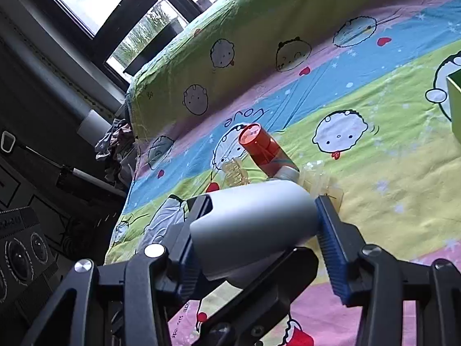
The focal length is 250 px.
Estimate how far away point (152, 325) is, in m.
0.045
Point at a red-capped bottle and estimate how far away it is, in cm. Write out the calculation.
Position in the image: (267, 154)
Endpoints: (255, 162), (278, 143)
Apparent span = √((278 - 255)² + (162 - 143)²) = 30 px
Actual span ≈ 3.6 cm
Distance from the camera = focal length × actual span / apparent span = 250 × 3.6 / 30 = 30.0 cm
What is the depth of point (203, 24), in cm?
61.2
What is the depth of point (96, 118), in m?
1.118
